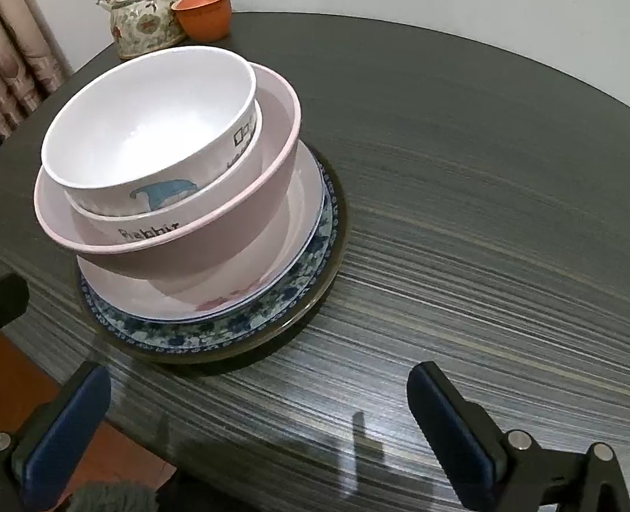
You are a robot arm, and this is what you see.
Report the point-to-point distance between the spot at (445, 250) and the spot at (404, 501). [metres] 0.170 meters.
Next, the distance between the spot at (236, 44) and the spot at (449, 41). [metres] 0.324 meters.
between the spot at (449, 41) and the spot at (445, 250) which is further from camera The spot at (449, 41).
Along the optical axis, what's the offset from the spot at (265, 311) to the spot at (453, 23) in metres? 0.241 meters.
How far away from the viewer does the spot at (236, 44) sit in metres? 0.449 meters.
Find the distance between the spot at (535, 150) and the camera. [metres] 0.317 meters.
